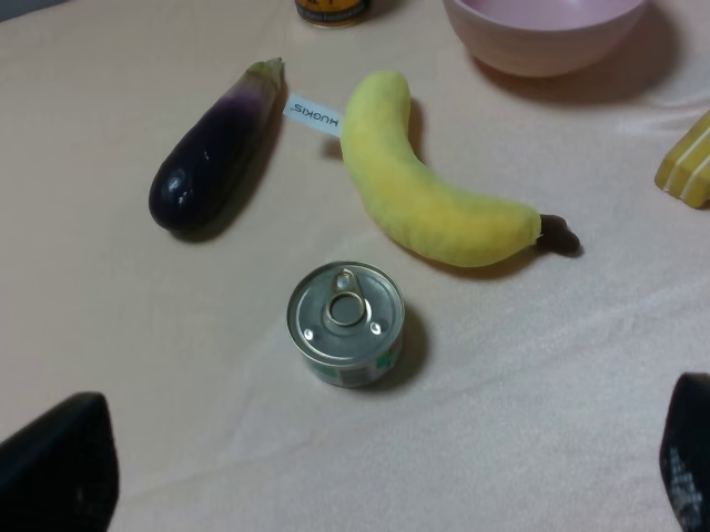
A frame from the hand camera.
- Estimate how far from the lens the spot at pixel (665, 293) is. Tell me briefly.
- About 38.1 cm from the camera.
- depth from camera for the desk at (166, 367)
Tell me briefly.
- Around 39.4 cm.
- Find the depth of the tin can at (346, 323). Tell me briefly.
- 35.3 cm or so.
